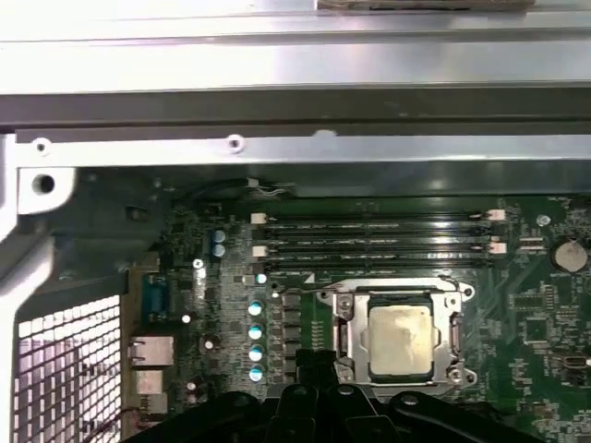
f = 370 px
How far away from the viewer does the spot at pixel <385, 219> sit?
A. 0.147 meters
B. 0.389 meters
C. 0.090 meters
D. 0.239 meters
D
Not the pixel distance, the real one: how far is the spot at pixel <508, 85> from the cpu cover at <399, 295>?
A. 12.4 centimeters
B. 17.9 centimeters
B
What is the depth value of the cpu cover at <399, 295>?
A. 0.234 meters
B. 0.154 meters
A
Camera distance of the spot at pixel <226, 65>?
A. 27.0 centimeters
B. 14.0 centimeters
A
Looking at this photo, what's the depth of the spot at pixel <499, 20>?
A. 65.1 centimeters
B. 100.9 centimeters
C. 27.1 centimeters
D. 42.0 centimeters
C
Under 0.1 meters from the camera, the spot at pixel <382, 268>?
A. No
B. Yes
A
